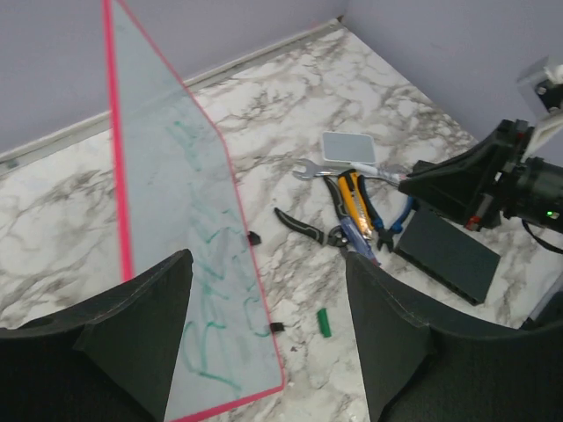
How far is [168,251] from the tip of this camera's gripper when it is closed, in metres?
0.151

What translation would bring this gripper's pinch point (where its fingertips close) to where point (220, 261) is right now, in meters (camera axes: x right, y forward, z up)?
(-0.064, 0.230, -0.032)

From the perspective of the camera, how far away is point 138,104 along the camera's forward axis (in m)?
0.322

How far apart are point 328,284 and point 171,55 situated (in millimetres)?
503

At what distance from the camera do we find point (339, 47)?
81.5cm

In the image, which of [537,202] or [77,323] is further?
[537,202]

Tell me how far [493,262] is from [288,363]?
0.382 meters

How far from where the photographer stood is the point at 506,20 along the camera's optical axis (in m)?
0.618

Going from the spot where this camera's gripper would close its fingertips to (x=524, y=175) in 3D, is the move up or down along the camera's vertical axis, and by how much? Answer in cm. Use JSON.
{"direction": "up", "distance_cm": 5.5}

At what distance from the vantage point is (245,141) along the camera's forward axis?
0.647 m

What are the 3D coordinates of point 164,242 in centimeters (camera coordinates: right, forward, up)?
(-9.5, 27.2, -2.1)

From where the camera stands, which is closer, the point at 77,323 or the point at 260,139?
the point at 77,323

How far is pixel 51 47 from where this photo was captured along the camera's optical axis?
492 mm

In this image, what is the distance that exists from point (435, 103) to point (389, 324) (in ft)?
2.747

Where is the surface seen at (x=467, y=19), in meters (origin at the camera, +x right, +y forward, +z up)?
(0.358, 0.667, 0.383)

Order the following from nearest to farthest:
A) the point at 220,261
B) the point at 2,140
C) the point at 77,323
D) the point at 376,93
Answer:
1. the point at 77,323
2. the point at 220,261
3. the point at 2,140
4. the point at 376,93

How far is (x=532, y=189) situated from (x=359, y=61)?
604mm

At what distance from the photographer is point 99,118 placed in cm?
62.4

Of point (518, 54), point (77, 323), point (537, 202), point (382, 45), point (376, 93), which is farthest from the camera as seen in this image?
point (382, 45)

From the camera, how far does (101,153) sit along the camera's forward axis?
23.22 inches

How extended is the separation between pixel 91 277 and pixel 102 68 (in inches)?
13.56

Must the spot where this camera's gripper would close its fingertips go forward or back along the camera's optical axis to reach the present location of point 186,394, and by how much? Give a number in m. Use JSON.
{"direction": "forward", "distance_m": 0.079}

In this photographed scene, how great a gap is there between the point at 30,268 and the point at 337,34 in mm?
796

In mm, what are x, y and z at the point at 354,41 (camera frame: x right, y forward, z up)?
(170, 834, 423)

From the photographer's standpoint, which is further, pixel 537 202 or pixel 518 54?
pixel 518 54

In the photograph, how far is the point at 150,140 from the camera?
31.9 centimetres

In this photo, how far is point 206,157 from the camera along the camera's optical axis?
0.469 metres
